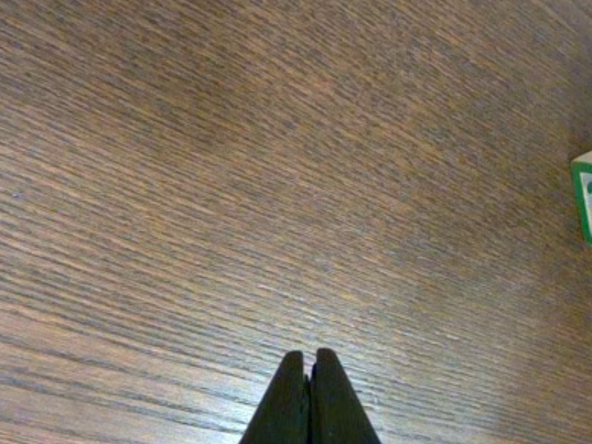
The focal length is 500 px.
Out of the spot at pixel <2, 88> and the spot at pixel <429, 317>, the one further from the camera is the spot at pixel <429, 317>.
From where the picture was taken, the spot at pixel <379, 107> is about 5 inches away.
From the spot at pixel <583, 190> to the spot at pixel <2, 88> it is 7 inches.
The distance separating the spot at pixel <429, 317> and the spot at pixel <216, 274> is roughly 3 inches.
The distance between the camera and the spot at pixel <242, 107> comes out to 5 inches.
